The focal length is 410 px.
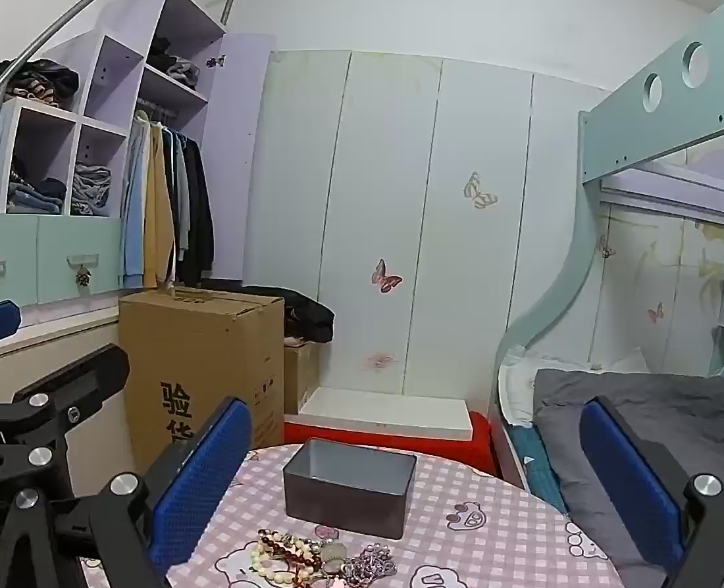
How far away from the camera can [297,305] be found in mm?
1406

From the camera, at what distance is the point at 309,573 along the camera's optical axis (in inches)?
13.22

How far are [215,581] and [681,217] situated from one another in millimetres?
1969

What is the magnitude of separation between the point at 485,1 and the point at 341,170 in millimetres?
1041

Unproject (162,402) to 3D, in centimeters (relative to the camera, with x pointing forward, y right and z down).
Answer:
(106.2, -59.0, 31.6)

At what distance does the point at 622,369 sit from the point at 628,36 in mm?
1582

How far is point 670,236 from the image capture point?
4.555 feet

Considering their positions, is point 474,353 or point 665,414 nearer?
point 665,414

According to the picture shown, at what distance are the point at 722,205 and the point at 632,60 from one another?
2.648 feet

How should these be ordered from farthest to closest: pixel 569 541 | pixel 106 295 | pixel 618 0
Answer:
pixel 618 0, pixel 106 295, pixel 569 541

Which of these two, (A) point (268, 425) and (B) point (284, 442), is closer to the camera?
(A) point (268, 425)

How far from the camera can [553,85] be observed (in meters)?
1.423

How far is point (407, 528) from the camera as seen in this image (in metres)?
0.421

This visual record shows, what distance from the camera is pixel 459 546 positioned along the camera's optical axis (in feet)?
1.260

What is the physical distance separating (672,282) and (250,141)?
1.928m

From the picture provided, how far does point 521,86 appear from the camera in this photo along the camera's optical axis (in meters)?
1.449

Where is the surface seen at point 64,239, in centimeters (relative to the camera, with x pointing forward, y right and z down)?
(92.7, -85.5, -14.2)

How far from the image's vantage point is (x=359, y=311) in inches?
65.39

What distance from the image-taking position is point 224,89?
1545 millimetres

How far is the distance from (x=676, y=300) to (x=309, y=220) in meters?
1.650

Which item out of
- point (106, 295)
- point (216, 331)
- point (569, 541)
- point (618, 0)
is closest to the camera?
point (569, 541)

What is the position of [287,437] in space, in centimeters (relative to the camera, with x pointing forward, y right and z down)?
(137.4, -27.4, 50.8)
